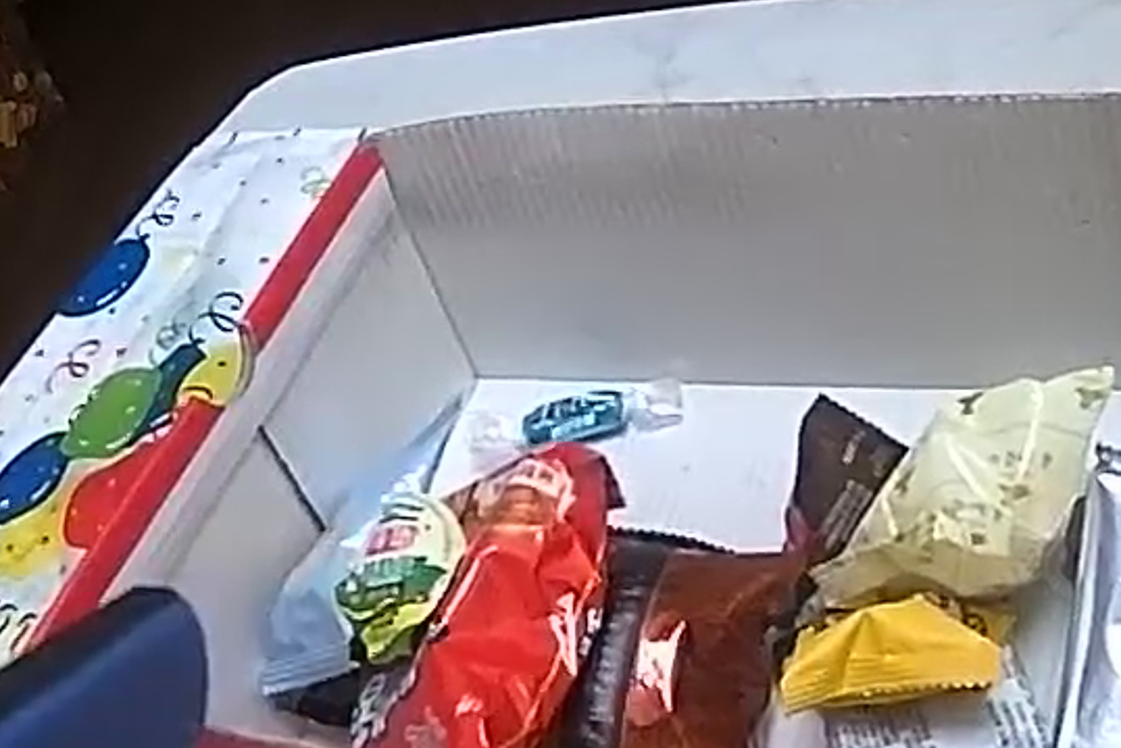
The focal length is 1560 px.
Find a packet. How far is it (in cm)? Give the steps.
Pixel: (488, 682)
Edges: (444, 585), (586, 649)
Apparent span = √((586 − 444)² + (649 − 585)²) = 156 px
Actual span ≈ 3.7 cm
Depth = focal length × actual span / apparent span = 1560 × 3.7 / 156 = 37.0 cm
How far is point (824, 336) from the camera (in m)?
0.482
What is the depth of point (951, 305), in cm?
46.1
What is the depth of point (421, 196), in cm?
49.4
